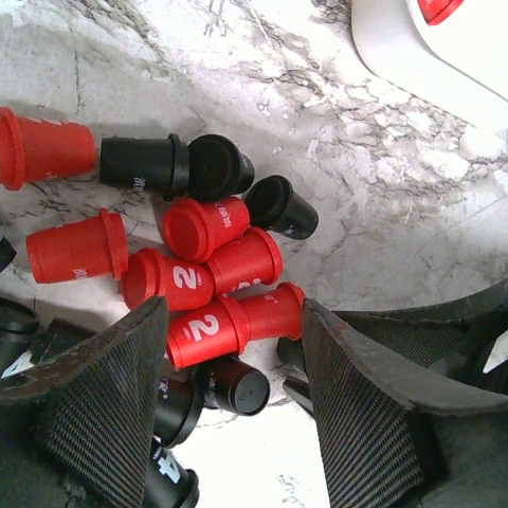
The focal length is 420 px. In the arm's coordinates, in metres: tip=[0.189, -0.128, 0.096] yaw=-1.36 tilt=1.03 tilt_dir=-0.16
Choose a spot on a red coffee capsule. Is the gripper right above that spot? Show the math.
Red coffee capsule: at (84, 249)
Where the gripper would land: (137, 295)
Offset right in the image ≈ -0.035 m
Offset up in the image ≈ 0.023 m
Image right, in the arm's axes = (cos(yaw), sin(yaw)) = (cos(-1.36), sin(-1.36)) = (0.209, -0.978)
Image up, in the arm's axes = (-sin(yaw), cos(yaw)) = (0.978, 0.209)
Move = offset right × image right + offset up × image up = -0.035 × (0.209, -0.978) + 0.023 × (0.978, 0.209) = (0.015, 0.039) m
New position = tip + move = (0.189, -0.128) + (0.015, 0.039) = (0.204, -0.089) m
Length of the move = √(0.015² + 0.039²) = 0.042 m
Lined up (within 0.02 m)? 0.042 ≥ 0.02, so no
